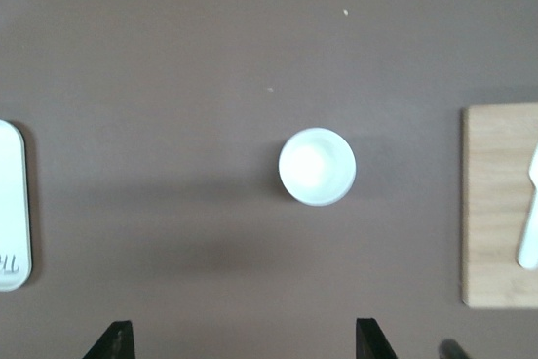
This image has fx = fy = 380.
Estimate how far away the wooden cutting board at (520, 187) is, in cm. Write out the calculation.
Real span: about 23.6 cm
Endpoints: (520, 104), (520, 306)
Span in the image = 306 - 104 = 202 px
Depth = focal length * real span / span in the image = 380 * 23.6 / 202 = 44.4 cm
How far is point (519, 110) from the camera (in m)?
0.426
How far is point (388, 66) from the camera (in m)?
0.444
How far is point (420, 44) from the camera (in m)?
0.440
